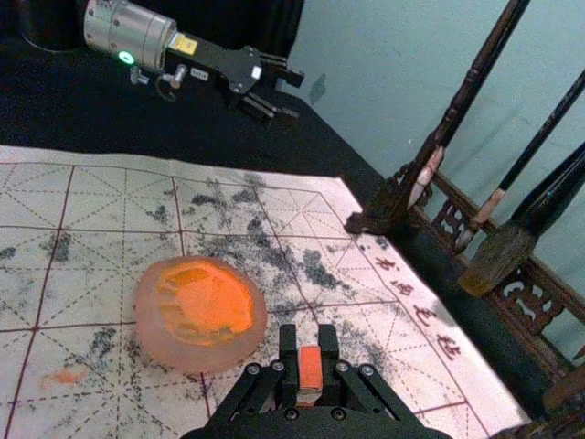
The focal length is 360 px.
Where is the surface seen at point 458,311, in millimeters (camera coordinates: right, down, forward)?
(173, 94, 368)

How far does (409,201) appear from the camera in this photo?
15.66 inches

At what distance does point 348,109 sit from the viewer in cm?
72.3

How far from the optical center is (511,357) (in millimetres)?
334

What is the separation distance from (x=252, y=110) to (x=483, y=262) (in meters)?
0.253

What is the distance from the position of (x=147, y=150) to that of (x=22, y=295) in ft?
0.812

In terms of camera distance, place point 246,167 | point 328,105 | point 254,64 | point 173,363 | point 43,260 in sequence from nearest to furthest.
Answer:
point 173,363
point 43,260
point 254,64
point 246,167
point 328,105

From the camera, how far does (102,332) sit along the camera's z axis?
9.32 inches

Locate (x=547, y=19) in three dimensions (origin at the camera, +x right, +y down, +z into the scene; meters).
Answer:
(0.283, -0.221, 0.394)

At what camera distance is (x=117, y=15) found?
339 millimetres

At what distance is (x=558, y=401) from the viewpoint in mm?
242

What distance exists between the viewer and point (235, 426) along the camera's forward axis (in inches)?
3.84

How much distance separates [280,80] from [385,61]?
43.6cm

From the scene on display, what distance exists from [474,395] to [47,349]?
309mm

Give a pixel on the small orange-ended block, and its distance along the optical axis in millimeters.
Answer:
(312, 368), 140 millimeters

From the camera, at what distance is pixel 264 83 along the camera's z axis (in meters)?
1.009

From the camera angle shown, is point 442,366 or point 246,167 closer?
point 442,366

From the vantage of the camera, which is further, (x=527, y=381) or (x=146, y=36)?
(x=146, y=36)
